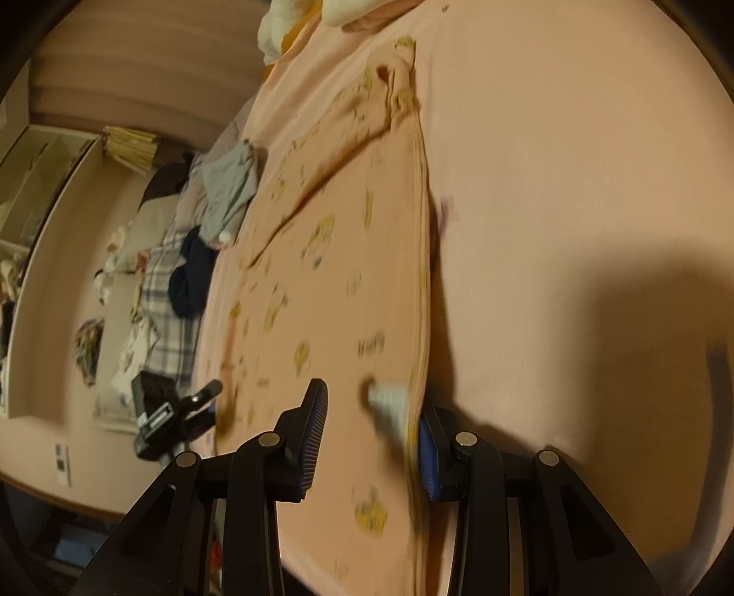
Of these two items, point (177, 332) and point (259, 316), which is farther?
point (177, 332)

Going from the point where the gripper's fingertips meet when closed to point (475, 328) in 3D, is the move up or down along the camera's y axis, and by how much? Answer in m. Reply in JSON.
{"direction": "up", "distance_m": 0.032}

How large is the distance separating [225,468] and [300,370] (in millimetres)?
112

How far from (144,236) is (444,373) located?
1474mm

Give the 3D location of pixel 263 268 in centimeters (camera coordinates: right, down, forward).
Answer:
(-11.8, -5.3, 30.5)

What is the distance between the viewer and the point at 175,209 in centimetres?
106.5

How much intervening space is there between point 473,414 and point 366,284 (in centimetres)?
8.2

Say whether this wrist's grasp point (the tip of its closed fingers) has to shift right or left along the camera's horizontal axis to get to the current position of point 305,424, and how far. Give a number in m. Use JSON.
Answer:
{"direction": "left", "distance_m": 0.020}

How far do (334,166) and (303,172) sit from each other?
0.073m

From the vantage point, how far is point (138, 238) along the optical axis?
1.003 meters

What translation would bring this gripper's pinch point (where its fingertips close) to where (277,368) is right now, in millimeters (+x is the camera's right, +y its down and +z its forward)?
(-70, 5, 77)

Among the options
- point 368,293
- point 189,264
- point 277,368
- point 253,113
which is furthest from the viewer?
point 189,264

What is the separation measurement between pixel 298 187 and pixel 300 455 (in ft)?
0.855

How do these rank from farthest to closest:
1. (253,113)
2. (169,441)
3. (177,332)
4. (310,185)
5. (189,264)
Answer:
(177,332) > (189,264) > (253,113) > (169,441) > (310,185)

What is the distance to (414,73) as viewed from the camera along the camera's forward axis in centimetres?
15.3

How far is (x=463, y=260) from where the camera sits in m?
0.098

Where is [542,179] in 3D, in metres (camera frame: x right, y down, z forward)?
(0.061, -0.047, 0.076)

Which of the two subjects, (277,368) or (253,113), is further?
(253,113)

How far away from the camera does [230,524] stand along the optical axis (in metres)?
0.042

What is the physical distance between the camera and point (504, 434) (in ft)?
0.233

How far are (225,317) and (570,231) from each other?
51.2 cm

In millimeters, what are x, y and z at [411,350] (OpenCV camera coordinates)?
(16, 13, 101)

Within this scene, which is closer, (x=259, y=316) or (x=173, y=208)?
(x=259, y=316)

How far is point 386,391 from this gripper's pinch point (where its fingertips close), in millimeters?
23

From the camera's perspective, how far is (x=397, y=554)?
8.3 cm

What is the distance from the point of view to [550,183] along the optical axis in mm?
73

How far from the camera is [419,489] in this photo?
8.4 centimetres
